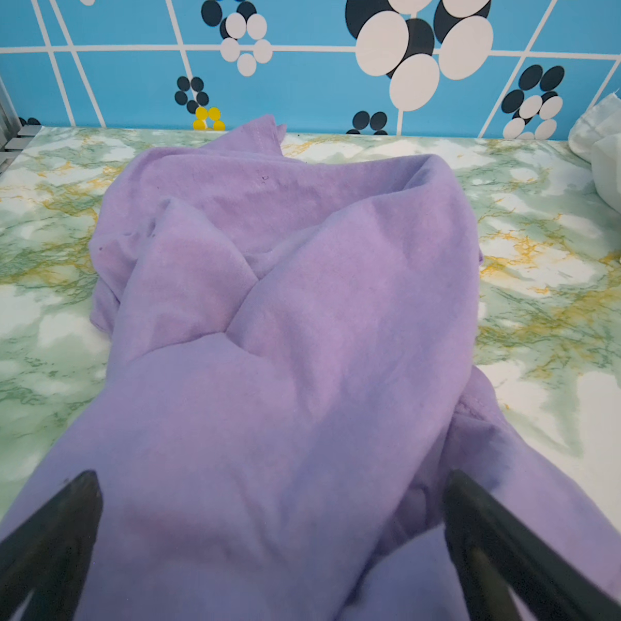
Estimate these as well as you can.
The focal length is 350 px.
Project the fingertip-to-cloth @ <280, 423> vector onto the approach axis: how long is it? Measure in mm. Format: JSON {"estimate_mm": 46}
Measure the sideways offset of the cloth @ <280, 423> from the jaws. Measure in mm. Format: JSON Use signs: + is left. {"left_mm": -6}
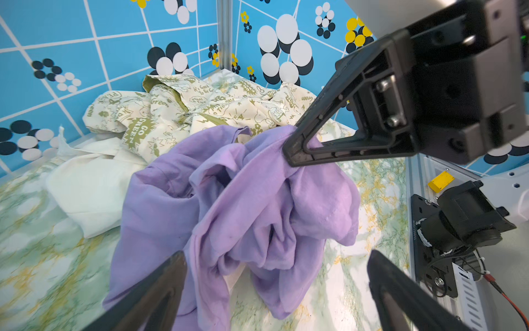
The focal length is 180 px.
Project the fingertip-to-cloth @ <221, 201> vector onto the approach axis: how long is it? Measure in mm. Format: JSON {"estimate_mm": 42}
Measure the sideways offset of the cloth @ <221, 201> from the jaws. Measure in mm. Format: JSON Positive means left. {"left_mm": 37}
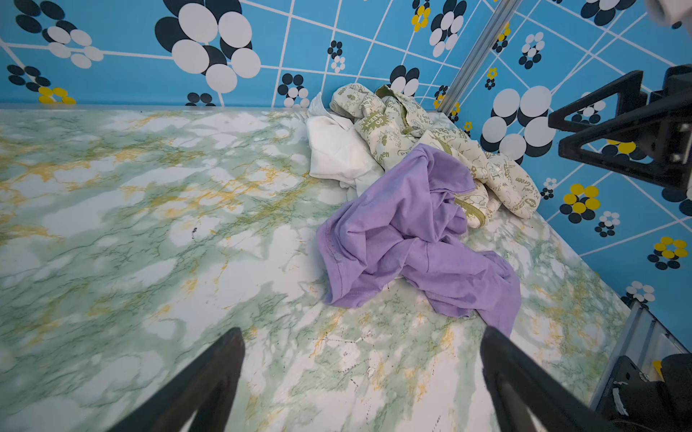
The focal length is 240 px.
Project the fingertip-to-cloth @ <393, 233> vector onto the approach axis: how long is it? Measure in mm. Format: JSON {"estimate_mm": 236}
Measure the sideways offset of the cloth @ <393, 233> from the jaws. Measure in mm. Format: JSON Count left as positive. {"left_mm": -51}
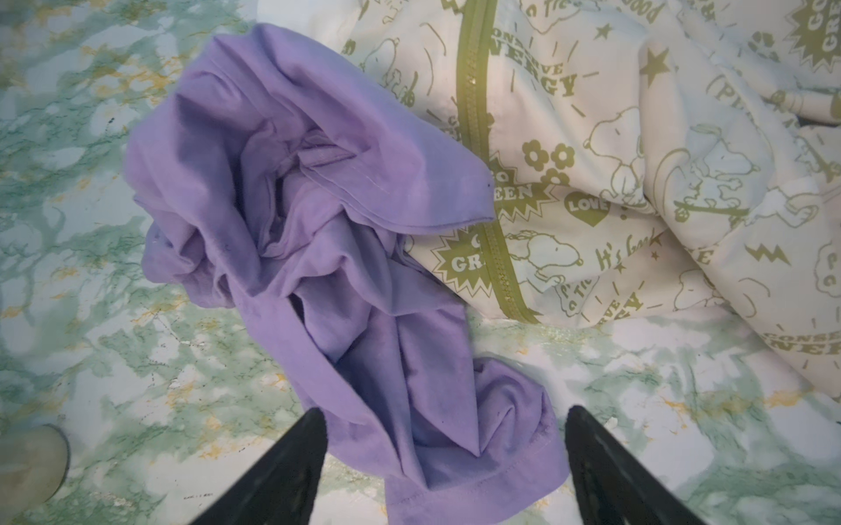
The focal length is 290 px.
Project the fingertip-to-cloth @ <284, 170> vector onto the approach axis: how long is it? Measure in mm. Format: JSON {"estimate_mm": 141}
Measure the sideways offset of the cloth @ <284, 170> from the jaws. Measure in mm. Format: JSON Count left as positive. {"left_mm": 105}
